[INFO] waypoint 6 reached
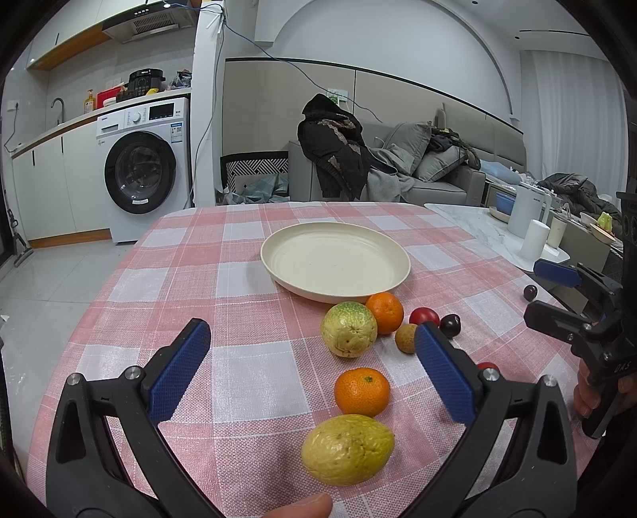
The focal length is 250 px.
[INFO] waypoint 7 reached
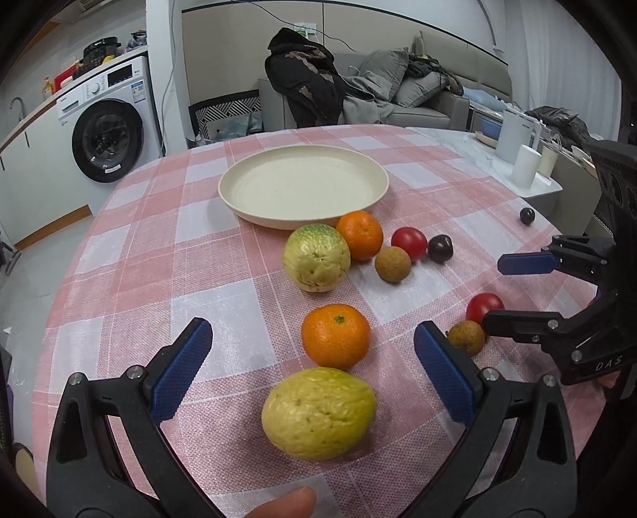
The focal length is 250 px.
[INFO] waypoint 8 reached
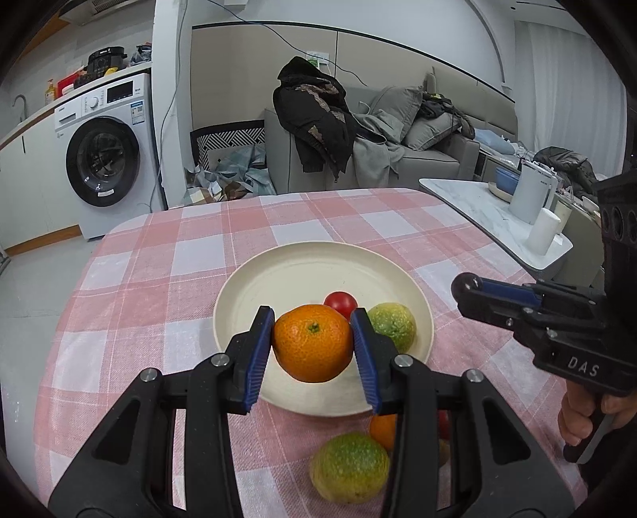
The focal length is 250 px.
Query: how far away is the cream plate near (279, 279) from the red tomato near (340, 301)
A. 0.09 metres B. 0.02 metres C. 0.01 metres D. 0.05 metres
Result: A. 0.09 metres
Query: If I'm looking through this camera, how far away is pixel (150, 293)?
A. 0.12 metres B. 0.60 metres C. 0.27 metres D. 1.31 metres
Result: C. 0.27 metres
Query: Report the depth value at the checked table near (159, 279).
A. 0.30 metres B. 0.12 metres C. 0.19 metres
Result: A. 0.30 metres
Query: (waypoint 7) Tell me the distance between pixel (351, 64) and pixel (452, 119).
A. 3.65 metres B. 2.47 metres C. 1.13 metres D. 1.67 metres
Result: C. 1.13 metres
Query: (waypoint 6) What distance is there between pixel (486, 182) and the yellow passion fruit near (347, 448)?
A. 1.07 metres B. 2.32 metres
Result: B. 2.32 metres
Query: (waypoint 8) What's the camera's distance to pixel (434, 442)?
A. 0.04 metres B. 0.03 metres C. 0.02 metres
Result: A. 0.04 metres
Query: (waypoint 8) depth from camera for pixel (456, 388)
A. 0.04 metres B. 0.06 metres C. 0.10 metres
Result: B. 0.06 metres
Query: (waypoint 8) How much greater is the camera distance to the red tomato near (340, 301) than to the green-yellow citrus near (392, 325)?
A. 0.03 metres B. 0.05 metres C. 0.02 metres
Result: B. 0.05 metres
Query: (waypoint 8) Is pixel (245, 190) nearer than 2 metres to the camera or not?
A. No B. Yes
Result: B. Yes
